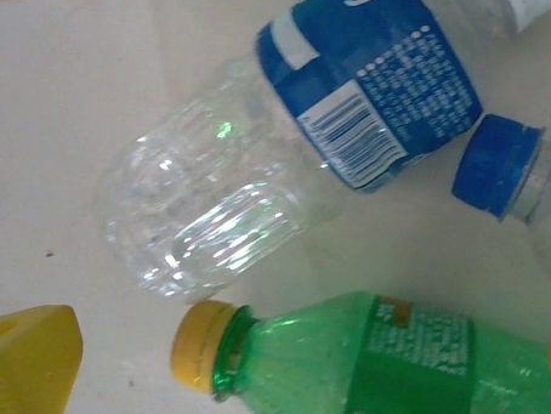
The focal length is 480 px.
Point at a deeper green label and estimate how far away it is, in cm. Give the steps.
Position in the image: (412, 381)
Endpoints: (354, 372), (471, 392)
Apparent size = √((471 - 354)² + (392 - 372)²) = 119 px
Real size ≈ 3.0 cm
Depth = focal length × real size / apparent size = 480 × 3.0 / 119 = 12.1 cm
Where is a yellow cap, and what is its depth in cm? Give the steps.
Position in the image: (198, 336)
Endpoints: (186, 385), (213, 300)
Apparent size = √((213 - 186)² + (385 - 300)²) = 89 px
Real size ≈ 2.7 cm
Depth = focal length × real size / apparent size = 480 × 2.7 / 89 = 14.6 cm
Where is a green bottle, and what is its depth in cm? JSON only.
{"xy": [361, 372], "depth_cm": 12.6}
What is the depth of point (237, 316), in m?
0.15
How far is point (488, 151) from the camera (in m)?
0.14
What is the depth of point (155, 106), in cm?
21.2
